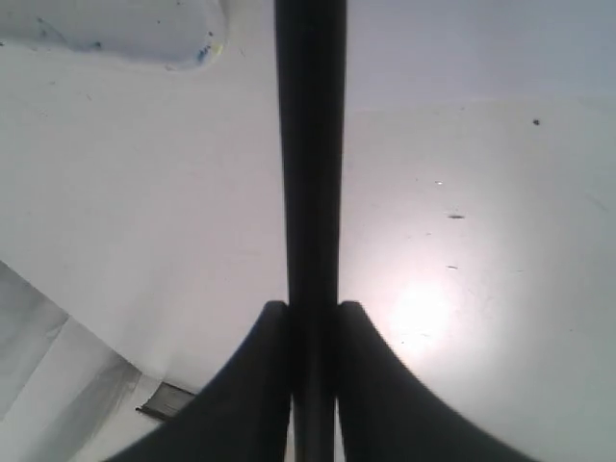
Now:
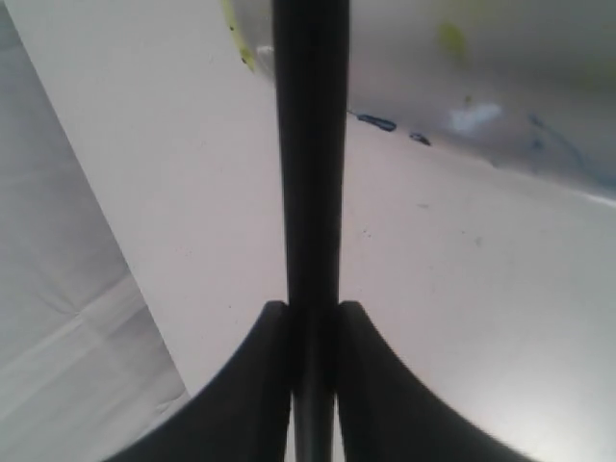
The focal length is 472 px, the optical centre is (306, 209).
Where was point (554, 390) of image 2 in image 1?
[184, 182]
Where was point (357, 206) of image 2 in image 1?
[31, 101]
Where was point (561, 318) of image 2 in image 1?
[152, 135]
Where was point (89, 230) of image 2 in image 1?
out of view
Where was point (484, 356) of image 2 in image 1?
[151, 177]
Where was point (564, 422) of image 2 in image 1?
[201, 199]
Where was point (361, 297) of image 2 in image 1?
[81, 168]
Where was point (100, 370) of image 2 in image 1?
out of view
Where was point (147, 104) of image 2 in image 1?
out of view
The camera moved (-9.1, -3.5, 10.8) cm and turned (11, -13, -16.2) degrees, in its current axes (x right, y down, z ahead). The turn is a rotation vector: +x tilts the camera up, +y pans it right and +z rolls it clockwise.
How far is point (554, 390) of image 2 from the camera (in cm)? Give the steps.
Same point in image 1: (184, 182)
Lens distortion: small
Corrected for the turn = (184, 182) rotated by (-11, 13, 16.2) degrees = (292, 254)
Disparity in x = 292 - 554 = -262 px
Pixels from centre = 292 - 306 = -14 px
Depth = (focal length * move right - pixels from centre * move ahead) / disparity = (472 * (-9.1) - (-14) * 10.8) / (-262) = (-4295.2 - (-151.2)) / (-262) = -4144 / (-262) = 15.8 cm
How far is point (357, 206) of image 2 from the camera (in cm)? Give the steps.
Same point in image 1: (31, 101)
Lens distortion: small
Corrected for the turn = (31, 101) rotated by (-11, 13, 16.2) degrees = (188, 149)
Disparity in x = 188 - 357 = -169 px
Pixels from centre = 188 - 306 = -118 px
Depth = (focal length * move right - pixels from centre * move ahead) / disparity = (472 * (-9.1) - (-118) * 10.8) / (-169) = (-4295.2 - (-1274.4)) / (-169) = -3020.8 / (-169) = 17.9 cm
